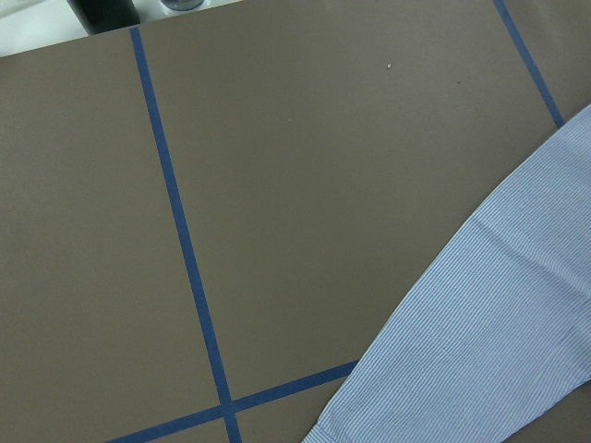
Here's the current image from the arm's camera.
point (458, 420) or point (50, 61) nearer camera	point (458, 420)
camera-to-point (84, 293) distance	391 millimetres
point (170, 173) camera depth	423 millimetres
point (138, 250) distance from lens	402 millimetres
